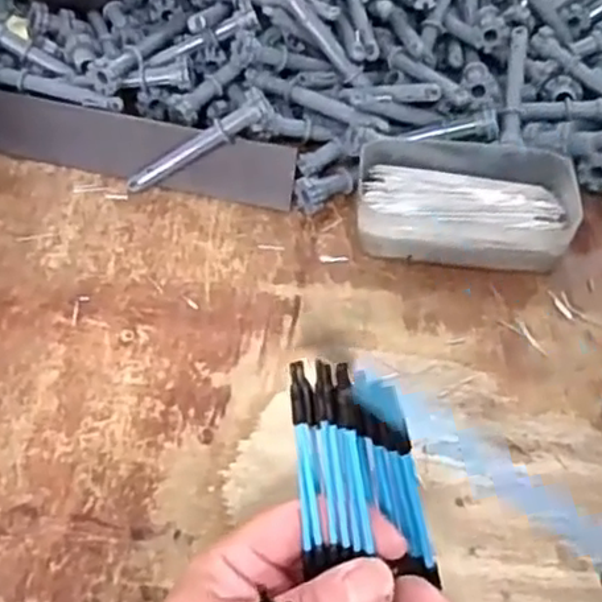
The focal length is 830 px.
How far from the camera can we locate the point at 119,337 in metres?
0.425

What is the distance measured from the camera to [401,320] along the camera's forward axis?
44.2cm

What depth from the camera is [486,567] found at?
1.206 feet

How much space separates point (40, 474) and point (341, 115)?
26.2 cm

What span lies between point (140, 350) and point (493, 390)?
0.177 m

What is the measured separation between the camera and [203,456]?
38.7 cm

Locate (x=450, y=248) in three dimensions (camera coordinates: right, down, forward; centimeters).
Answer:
(8.1, -2.8, 45.2)

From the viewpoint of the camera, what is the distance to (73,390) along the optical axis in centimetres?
40.4

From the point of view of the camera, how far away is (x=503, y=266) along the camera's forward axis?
0.459m

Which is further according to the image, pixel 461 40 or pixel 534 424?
pixel 461 40

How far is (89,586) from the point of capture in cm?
34.9

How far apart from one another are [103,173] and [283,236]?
0.122m

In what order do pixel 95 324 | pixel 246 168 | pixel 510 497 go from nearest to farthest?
pixel 510 497 → pixel 95 324 → pixel 246 168

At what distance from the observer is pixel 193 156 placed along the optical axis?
0.475m

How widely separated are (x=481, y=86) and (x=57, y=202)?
25.9cm

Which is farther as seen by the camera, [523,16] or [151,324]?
[523,16]

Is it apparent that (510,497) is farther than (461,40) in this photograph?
No

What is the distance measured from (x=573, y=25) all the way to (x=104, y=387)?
1.253ft

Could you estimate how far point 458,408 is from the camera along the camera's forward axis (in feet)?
1.351

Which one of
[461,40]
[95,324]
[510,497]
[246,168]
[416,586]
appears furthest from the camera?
[461,40]

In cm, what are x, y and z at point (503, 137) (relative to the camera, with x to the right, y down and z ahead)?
(11.9, -9.6, 48.7)

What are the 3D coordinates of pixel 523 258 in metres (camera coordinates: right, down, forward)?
(0.120, -0.024, 0.454)

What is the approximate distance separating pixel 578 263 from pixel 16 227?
319mm
